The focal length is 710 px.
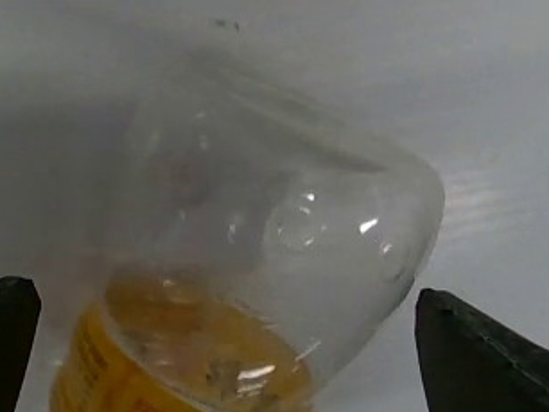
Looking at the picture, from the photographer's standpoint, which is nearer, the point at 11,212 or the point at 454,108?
the point at 11,212

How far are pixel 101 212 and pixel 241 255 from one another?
39mm

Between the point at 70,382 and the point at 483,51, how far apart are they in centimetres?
13.7

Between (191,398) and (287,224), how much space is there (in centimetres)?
6.2

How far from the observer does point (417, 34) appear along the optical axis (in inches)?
7.36

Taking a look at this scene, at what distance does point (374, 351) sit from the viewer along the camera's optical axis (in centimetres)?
21.2

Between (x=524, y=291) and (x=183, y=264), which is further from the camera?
(x=524, y=291)

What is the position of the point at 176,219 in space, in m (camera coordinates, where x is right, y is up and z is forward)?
(-0.025, -0.003, 0.178)

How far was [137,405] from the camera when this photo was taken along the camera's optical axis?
0.138 metres

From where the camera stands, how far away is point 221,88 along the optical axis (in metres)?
0.173

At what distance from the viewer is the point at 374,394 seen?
0.216 meters

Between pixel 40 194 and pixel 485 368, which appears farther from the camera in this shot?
pixel 40 194

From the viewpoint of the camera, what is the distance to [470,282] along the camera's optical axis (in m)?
0.217

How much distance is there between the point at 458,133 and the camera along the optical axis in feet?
0.656

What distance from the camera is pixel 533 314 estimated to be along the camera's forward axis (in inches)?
9.02

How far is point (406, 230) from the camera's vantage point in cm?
20.3

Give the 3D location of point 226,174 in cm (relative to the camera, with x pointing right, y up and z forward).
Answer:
(-1.2, 0.8, 18.0)

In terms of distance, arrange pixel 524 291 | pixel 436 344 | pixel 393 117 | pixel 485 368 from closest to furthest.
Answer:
pixel 485 368 → pixel 436 344 → pixel 393 117 → pixel 524 291

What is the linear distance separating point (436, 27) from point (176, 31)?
7.0cm

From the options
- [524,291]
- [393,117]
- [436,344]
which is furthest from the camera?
[524,291]

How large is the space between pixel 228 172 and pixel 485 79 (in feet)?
0.253

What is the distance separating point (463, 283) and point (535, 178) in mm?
38

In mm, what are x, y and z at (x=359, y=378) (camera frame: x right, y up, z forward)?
(26, -52, 213)
